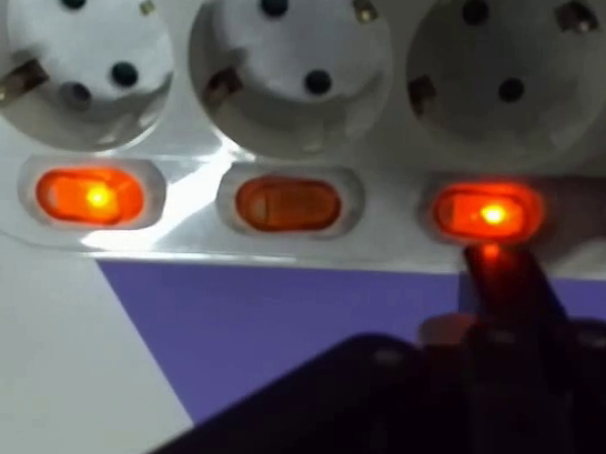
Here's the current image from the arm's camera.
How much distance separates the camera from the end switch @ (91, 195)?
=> 17.0 centimetres
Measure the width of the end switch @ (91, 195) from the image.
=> 1.3 centimetres
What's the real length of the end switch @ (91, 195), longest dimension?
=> 2.4 centimetres
